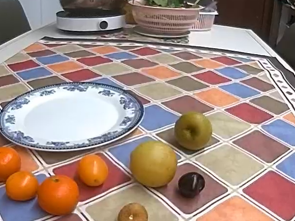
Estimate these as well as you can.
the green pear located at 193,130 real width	4.9cm
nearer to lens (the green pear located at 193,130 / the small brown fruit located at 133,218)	The small brown fruit
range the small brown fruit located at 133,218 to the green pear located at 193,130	15.5cm
